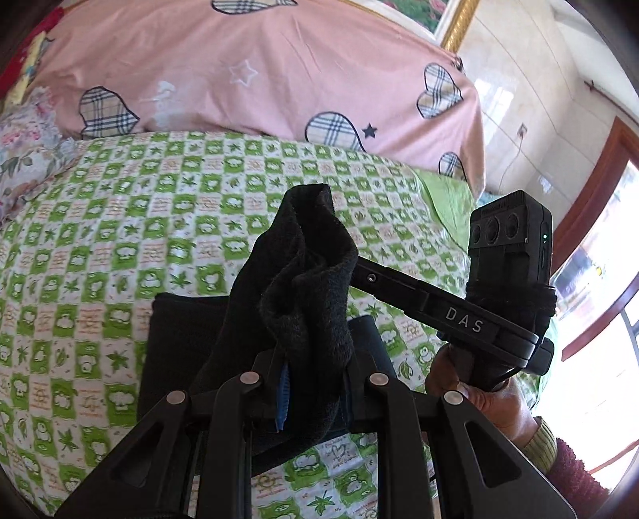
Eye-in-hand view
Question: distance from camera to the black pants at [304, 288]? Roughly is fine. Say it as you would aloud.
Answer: Nine centimetres.

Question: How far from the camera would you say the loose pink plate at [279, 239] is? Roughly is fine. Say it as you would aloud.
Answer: Loose pink plate not visible.

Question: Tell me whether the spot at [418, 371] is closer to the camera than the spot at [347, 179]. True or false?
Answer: True.

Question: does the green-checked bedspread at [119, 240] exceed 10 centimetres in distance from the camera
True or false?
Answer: True.

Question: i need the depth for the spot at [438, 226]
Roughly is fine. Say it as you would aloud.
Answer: Fifty-four centimetres.

